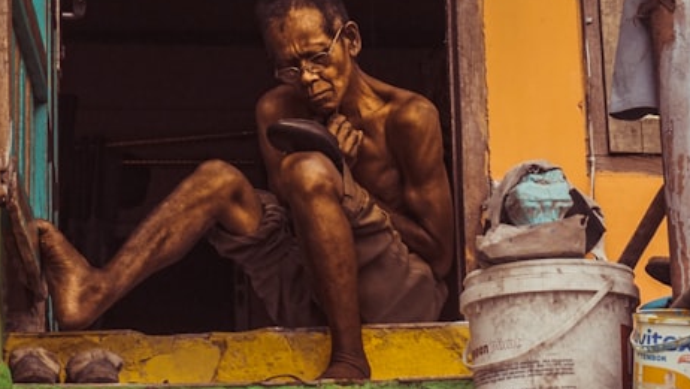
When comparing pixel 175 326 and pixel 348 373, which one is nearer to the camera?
pixel 348 373

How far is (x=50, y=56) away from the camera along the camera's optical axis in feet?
20.6

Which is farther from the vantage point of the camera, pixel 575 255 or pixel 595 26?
pixel 595 26

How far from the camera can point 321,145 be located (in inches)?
230

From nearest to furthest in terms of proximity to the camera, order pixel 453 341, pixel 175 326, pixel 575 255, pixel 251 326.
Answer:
pixel 575 255, pixel 453 341, pixel 251 326, pixel 175 326

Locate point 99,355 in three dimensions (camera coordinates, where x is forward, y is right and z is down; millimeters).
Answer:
(4937, -558, 365)

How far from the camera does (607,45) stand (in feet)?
19.8

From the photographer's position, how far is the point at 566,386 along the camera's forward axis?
4.39 m

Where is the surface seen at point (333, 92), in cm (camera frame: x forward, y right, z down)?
(622, -3, -29)

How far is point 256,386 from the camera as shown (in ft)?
15.1

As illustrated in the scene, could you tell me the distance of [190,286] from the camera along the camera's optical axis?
478 inches

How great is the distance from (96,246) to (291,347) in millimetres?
5287

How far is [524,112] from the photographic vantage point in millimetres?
5962

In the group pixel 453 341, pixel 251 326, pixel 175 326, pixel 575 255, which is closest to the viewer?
pixel 575 255

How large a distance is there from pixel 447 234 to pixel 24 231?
151 centimetres

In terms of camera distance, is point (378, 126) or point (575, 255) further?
point (378, 126)

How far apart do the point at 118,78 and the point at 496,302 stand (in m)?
8.02

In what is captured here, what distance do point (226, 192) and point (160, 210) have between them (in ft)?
0.69

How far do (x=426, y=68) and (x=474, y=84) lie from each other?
610 centimetres

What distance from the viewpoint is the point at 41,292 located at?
5477 millimetres

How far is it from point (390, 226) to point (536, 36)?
2.18ft

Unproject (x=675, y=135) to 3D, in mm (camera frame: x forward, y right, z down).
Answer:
(4727, 717, -128)

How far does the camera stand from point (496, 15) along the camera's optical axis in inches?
238
